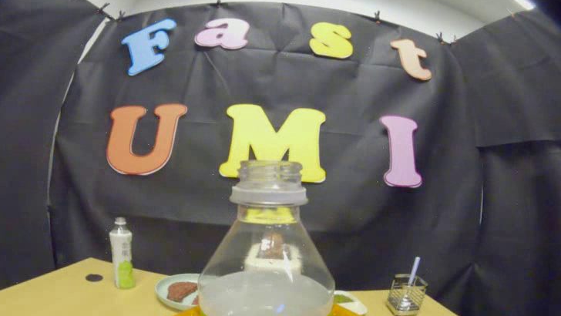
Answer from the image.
<question>I'd like the distance from the camera to the spot at [221, 289].
1. 86 mm
2. 34 mm
3. 54 mm</question>
<answer>1. 86 mm</answer>
<question>Quick check: how far is the straw seen at [414, 270] from the small white-and-green bottle seen at [121, 253]?
1. 376 mm
2. 785 mm
3. 86 mm
4. 180 mm</question>
<answer>2. 785 mm</answer>
<question>Could you estimate how far the small white-and-green bottle seen at [121, 253] is from the camera?
1. 181 mm
2. 497 mm
3. 300 mm</question>
<answer>2. 497 mm</answer>
<question>Please report the distance between the lens and the straw seen at [414, 270].
1. 3410 mm
2. 1832 mm
3. 529 mm
4. 985 mm</question>
<answer>3. 529 mm</answer>
<question>how far away is the spot at [65, 101] from the camera in this shot
1. 762 mm
2. 2739 mm
3. 1445 mm
4. 5195 mm</question>
<answer>1. 762 mm</answer>
<question>Does the spot at [193, 23] or the spot at [401, 284] sit farther from the camera?
1. the spot at [193, 23]
2. the spot at [401, 284]</question>
<answer>1. the spot at [193, 23]</answer>
<question>Guess how far the spot at [468, 205] is from the lens.
1. 1996 mm
2. 1246 mm
3. 778 mm</question>
<answer>3. 778 mm</answer>
